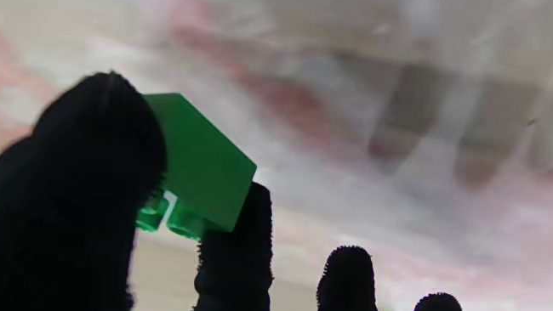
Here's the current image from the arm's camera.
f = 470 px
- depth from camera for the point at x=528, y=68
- About 3.9in.
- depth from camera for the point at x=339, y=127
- About 5.6in.
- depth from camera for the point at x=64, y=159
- About 2.7in.
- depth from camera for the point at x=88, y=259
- About 2.5in.
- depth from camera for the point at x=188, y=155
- About 4.4in.
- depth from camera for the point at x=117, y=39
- About 5.7in.
